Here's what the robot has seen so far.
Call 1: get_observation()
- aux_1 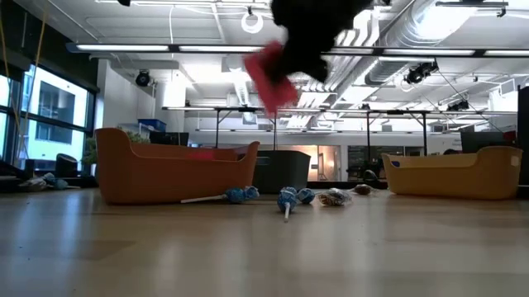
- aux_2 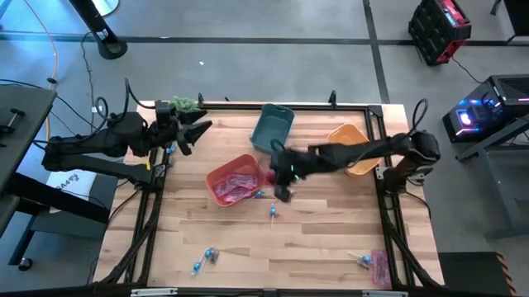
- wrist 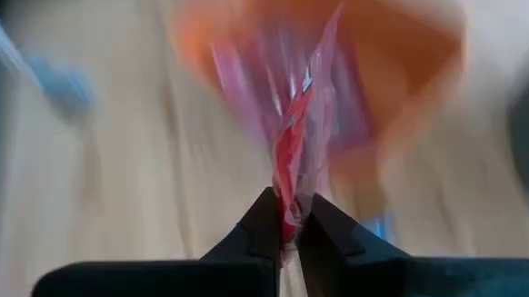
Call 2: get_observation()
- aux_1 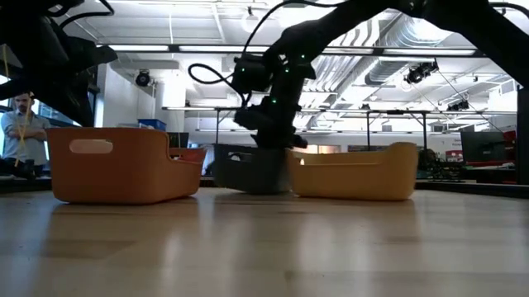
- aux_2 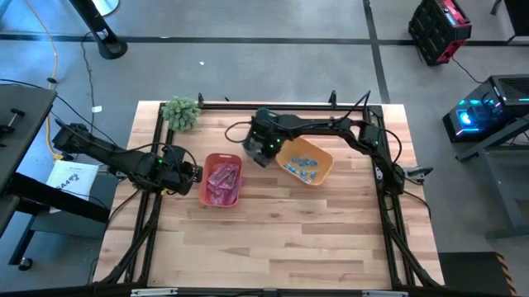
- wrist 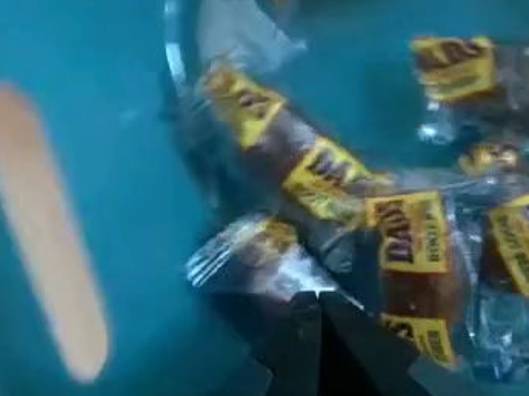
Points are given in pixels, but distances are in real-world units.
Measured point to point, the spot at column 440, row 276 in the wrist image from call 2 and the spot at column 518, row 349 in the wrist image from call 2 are 3 centimeters apart.
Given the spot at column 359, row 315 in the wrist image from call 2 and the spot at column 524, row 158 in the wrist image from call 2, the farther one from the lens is the spot at column 524, row 158 in the wrist image from call 2.
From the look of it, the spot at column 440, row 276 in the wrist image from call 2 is 12 centimeters from the camera.
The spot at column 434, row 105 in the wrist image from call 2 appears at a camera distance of 13 centimeters.
